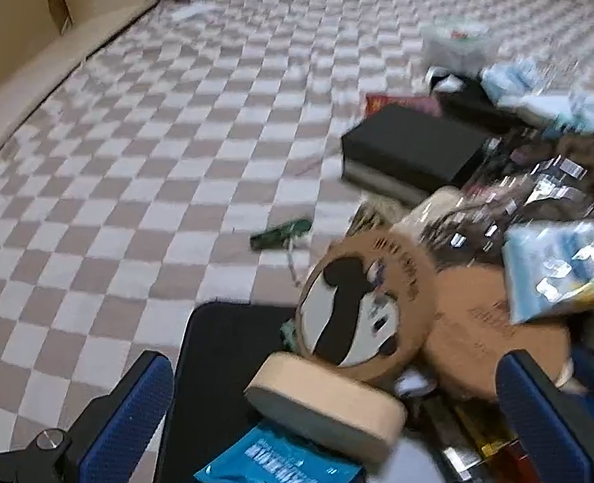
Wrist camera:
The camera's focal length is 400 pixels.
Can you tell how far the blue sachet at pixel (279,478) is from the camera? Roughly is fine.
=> 0.18 m.
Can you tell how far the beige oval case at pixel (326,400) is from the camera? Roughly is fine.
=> 0.19 m.
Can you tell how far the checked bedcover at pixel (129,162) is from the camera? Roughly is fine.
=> 0.42 m.
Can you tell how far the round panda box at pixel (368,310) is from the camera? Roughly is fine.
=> 0.22 m.
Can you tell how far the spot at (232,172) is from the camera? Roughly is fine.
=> 0.40 m.
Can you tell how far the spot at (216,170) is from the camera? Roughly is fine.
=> 0.40 m.
